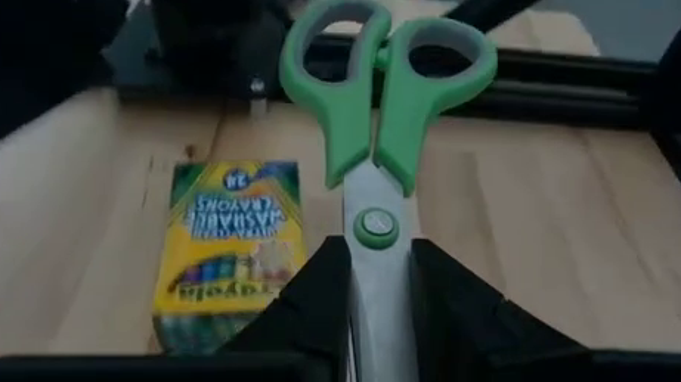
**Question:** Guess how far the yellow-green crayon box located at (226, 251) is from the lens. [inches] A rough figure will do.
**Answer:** Depth: 10 in.

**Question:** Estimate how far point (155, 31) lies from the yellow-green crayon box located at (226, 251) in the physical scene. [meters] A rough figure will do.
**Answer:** Best guess: 0.22 m.

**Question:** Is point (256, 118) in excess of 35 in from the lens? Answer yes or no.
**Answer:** no

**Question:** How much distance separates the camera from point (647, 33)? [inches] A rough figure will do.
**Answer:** 79 in.

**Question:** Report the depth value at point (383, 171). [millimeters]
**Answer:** I'd say 117 mm.

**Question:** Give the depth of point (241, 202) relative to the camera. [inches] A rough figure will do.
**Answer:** It's roughly 10 in from the lens.

